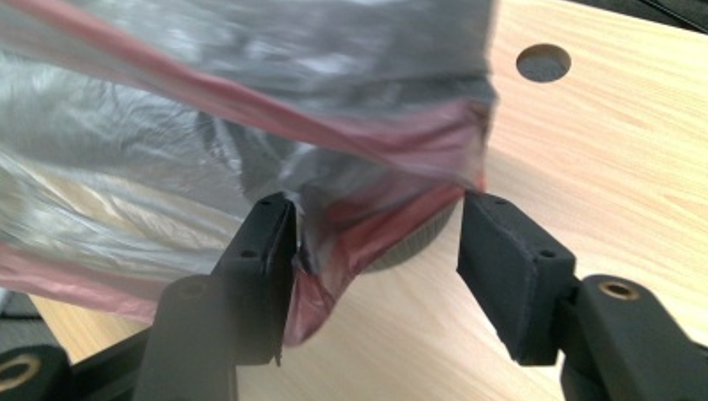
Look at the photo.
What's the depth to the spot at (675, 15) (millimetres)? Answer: 1082 millimetres
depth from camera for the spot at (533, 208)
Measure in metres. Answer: 0.333 metres
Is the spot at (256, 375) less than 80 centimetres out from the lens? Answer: yes
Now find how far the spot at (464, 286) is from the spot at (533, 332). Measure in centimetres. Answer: 25.5 centimetres
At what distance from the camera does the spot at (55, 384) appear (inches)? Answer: 1.9 inches
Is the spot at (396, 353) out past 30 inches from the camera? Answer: no
